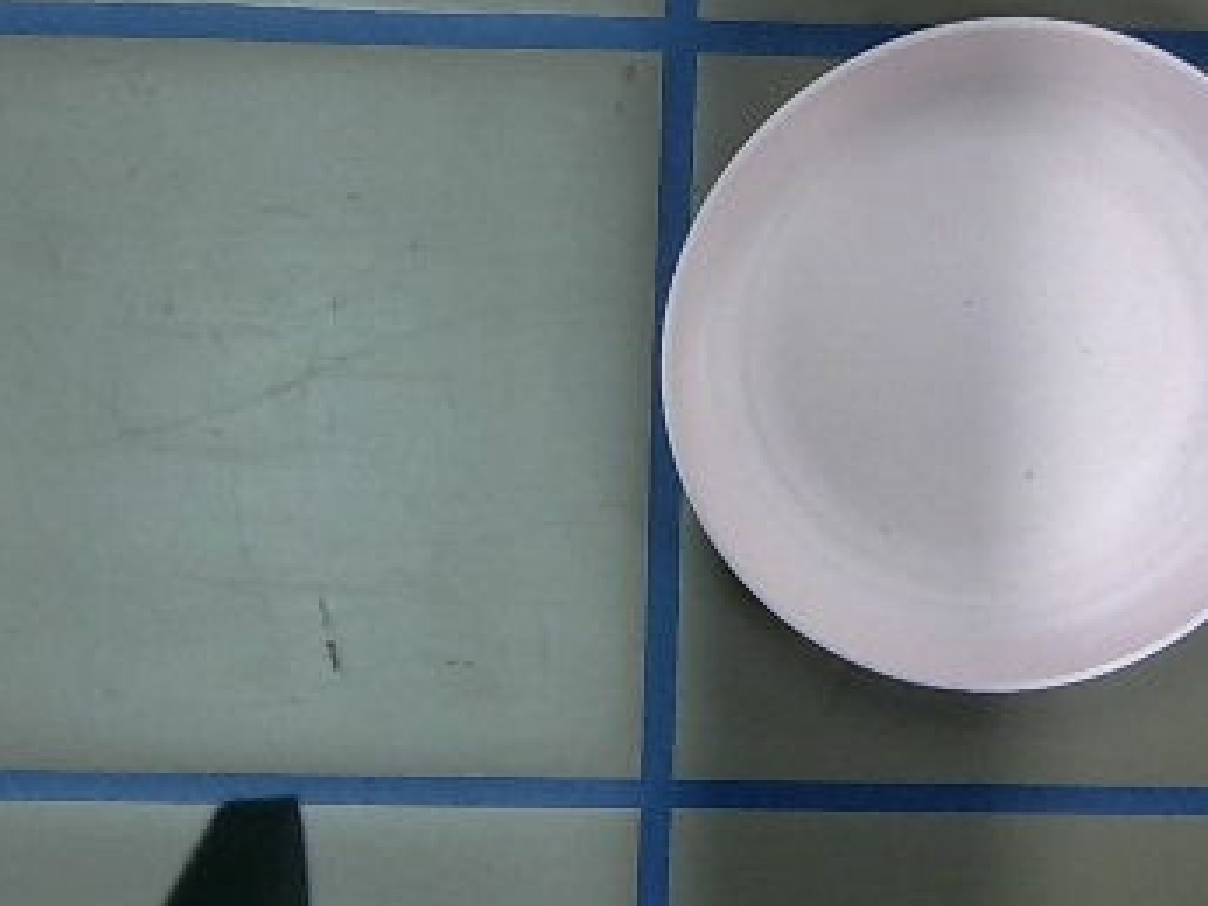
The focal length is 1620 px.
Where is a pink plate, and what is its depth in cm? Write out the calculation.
Position in the image: (1010, 313)
Edge pixels: (1004, 22), (1004, 687)
Size in the image = 687 - 22 = 665 px
Actual size ≈ 20.0 cm
Distance from the camera = focal length * actual size / size in the image = 1620 * 20.0 / 665 = 48.7 cm
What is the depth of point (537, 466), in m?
0.50
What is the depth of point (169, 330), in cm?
49.1
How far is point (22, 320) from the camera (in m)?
0.49
